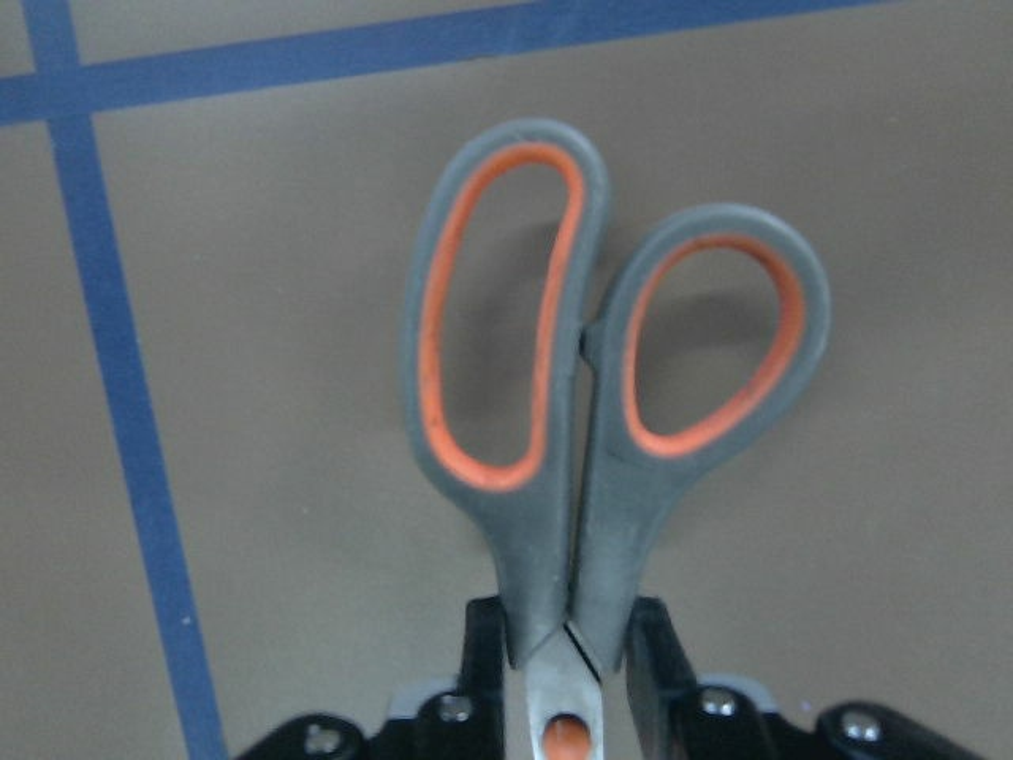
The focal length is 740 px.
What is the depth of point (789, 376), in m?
0.158
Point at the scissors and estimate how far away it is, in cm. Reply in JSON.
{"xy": [567, 605], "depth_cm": 15.3}
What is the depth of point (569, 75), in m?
0.176
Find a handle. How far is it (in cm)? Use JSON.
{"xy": [518, 502], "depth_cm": 15.1}
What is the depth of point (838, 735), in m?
0.104
